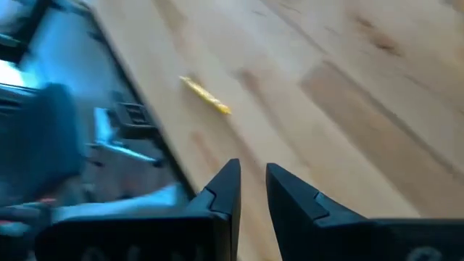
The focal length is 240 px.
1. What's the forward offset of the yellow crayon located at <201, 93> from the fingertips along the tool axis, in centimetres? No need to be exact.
~21 centimetres
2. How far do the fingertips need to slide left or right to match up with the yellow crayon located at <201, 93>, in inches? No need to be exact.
2 inches to the left
